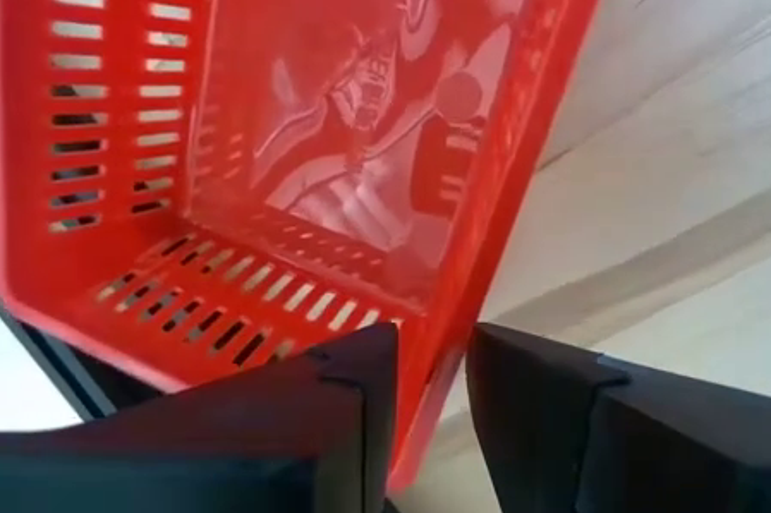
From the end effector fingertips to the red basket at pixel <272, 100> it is 0.088 meters.
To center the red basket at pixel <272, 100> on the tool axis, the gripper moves 0.041 meters left and 0.042 meters up.
